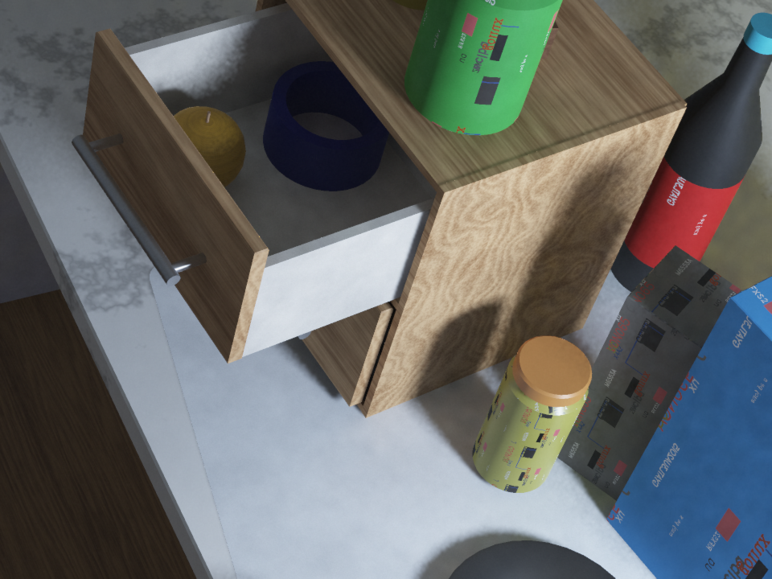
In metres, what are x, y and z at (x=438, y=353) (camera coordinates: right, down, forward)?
(0.043, 0.052, 1.511)

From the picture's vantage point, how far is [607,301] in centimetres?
166.4

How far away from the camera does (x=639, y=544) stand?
1.487 m

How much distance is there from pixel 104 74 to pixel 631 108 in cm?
39.6

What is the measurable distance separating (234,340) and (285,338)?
57 millimetres

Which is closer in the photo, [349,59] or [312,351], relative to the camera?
[349,59]

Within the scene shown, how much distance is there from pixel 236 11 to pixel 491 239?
0.505m

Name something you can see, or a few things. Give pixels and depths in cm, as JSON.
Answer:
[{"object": "jar", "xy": [531, 414], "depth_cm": 142.4}, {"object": "bottle", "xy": [701, 162], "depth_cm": 154.4}]

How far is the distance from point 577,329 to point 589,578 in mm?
260

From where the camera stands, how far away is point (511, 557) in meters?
1.453

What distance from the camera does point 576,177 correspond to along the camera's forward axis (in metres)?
1.414

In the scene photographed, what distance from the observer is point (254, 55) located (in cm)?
147.2

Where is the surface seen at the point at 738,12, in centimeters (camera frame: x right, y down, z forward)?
(37.1, -29.1, 196.4)

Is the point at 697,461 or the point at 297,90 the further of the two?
the point at 297,90

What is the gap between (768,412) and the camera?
1.306 m

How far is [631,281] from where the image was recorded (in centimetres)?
166.9

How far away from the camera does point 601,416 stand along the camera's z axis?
1479mm

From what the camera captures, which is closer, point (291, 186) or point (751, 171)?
point (291, 186)
